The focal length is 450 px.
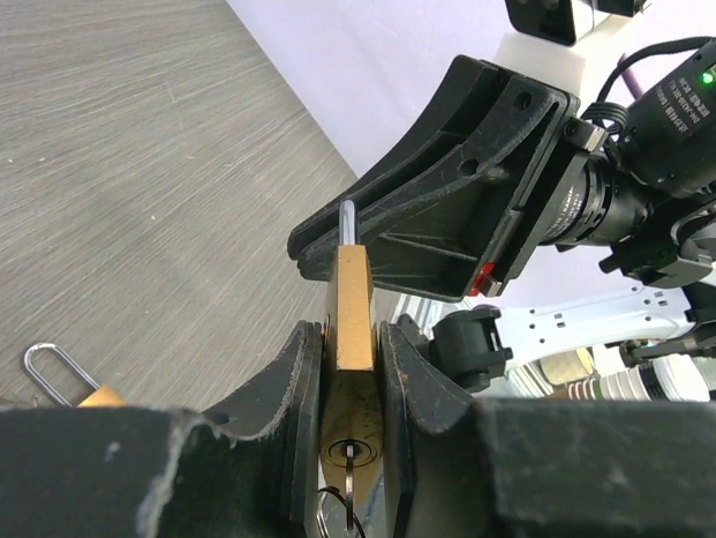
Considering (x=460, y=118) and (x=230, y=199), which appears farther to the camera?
(x=230, y=199)

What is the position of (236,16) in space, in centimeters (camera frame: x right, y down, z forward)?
(-17.6, -36.6, 65.7)

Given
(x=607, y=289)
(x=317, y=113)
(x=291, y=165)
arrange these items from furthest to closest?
(x=607, y=289), (x=317, y=113), (x=291, y=165)

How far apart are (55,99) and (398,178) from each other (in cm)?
33.9

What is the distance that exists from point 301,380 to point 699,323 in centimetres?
50.7

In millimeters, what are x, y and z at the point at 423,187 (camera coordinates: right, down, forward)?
(27, -34, 188)

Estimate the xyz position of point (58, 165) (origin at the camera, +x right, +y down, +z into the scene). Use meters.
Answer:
(-0.236, -0.081, 0.355)

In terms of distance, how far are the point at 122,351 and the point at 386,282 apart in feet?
0.764

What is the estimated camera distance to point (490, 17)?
2.005ft

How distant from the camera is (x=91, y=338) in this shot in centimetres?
32.0

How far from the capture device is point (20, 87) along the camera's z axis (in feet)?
1.179

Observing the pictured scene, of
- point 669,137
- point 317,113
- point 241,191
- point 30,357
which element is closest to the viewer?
point 669,137

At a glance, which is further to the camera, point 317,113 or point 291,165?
point 317,113

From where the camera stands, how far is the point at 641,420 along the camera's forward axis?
3.3 centimetres

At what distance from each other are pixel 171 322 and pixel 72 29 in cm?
29.3

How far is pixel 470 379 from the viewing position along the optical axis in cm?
49.1

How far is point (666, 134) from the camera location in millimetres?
212

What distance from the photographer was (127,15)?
48.6cm

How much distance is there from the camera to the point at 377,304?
2.053 feet

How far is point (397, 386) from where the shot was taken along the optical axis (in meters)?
0.090

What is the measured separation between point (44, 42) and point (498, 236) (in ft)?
1.400

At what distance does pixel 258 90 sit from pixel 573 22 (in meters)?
0.515
